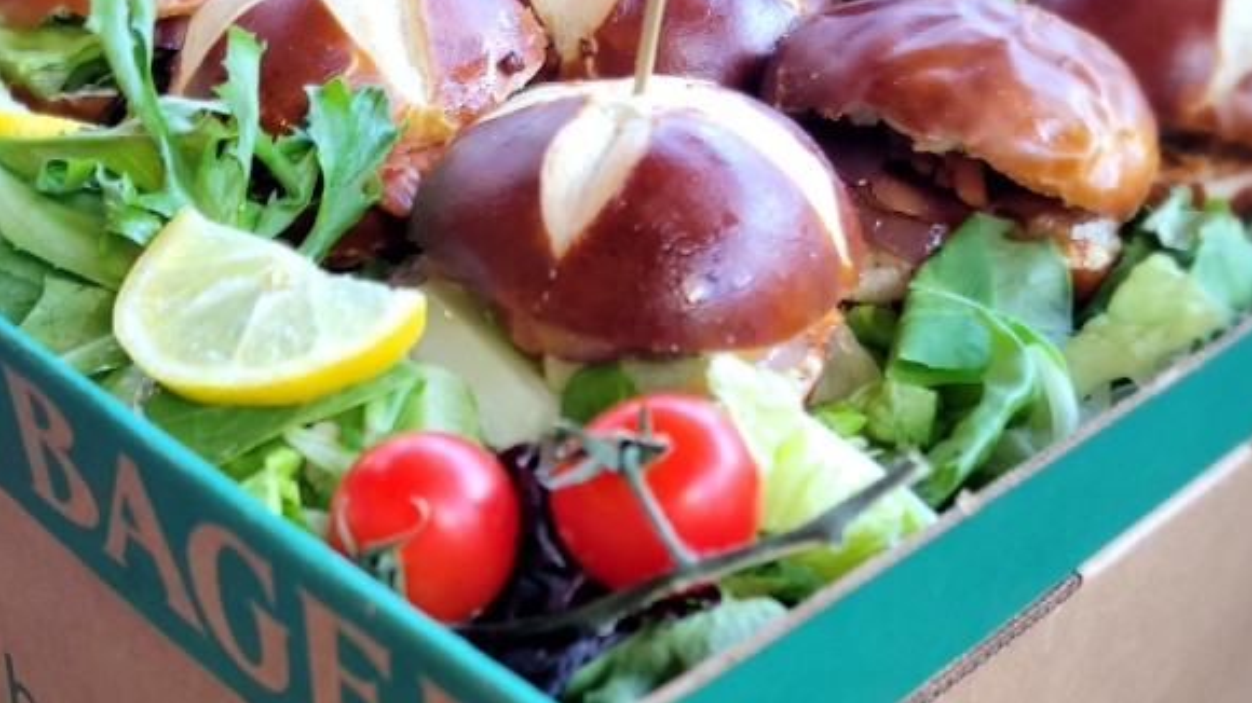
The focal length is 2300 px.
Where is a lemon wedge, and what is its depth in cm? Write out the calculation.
Location: (255, 318)
Opposite edges: (117, 298), (415, 341)
Size in the image = √((415 - 117)² + (341 - 298)²) = 301 px
True size ≈ 5.0 cm
Depth = focal length · true size / size in the image = 2300 · 5.0 / 301 = 38.2 cm
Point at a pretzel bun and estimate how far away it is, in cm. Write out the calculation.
Location: (642, 223)
Opposite edges: (417, 201), (858, 240)
Size in the image = √((858 - 417)² + (240 - 201)²) = 443 px
True size ≈ 7.4 cm
Depth = focal length · true size / size in the image = 2300 · 7.4 / 443 = 38.4 cm
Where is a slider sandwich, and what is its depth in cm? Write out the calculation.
Location: (970, 123)
Opposite edges: (771, 63), (1151, 180)
Size in the image = √((1151 - 771)² + (180 - 63)²) = 398 px
True size ≈ 7.4 cm
Depth = focal length · true size / size in the image = 2300 · 7.4 / 398 = 42.8 cm
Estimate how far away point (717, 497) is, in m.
0.344
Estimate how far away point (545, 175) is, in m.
0.385
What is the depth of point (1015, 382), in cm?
41.3
